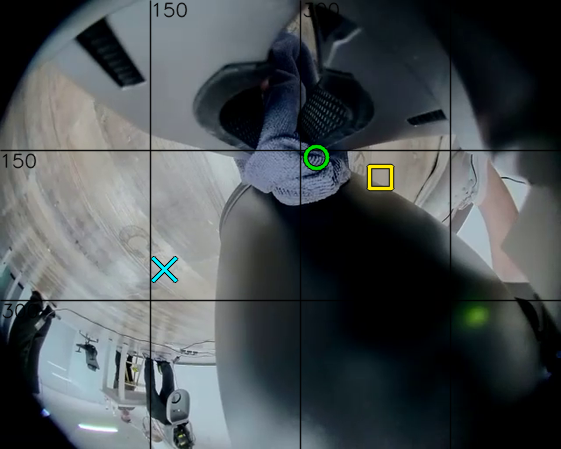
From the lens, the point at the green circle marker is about 6.0 cm away.
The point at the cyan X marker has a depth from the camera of 17.0 cm.
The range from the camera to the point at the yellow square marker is 17.6 cm.
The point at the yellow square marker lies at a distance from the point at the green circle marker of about 18.6 cm.
